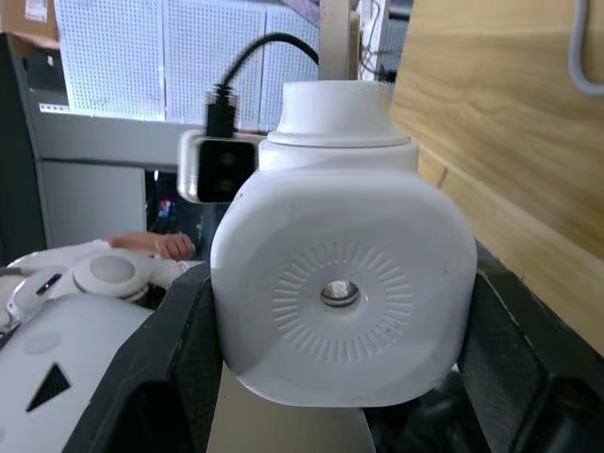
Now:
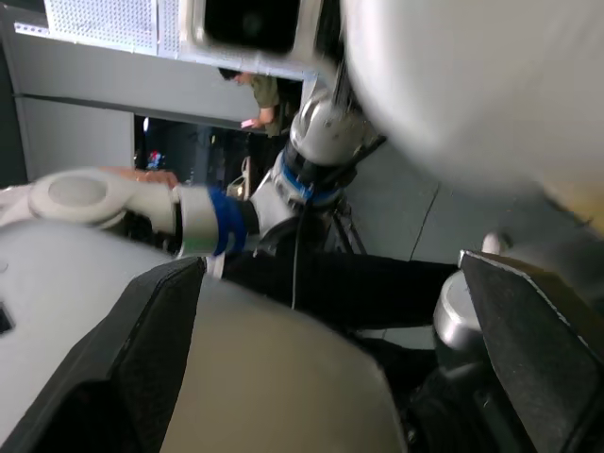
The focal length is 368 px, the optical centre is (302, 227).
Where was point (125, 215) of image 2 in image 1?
[148, 289]
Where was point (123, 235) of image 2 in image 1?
[146, 306]
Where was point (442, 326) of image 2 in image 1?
hidden
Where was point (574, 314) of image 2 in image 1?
on the gripper
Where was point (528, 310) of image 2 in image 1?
on the gripper
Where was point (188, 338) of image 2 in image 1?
on the gripper
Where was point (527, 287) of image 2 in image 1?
on the gripper
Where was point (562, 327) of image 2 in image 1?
on the gripper
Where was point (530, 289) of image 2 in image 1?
on the gripper
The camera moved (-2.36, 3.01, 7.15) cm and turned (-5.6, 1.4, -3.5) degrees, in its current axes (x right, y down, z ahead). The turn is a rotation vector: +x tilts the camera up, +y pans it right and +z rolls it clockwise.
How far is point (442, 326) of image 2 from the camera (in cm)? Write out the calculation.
Match in image 1: hidden, so can't triangulate
Depth by eye ≈ 38.2 cm
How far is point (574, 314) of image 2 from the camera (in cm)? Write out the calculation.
Match in image 1: it moves with the camera, so can't triangulate
Depth by eye ≈ 6.6 cm
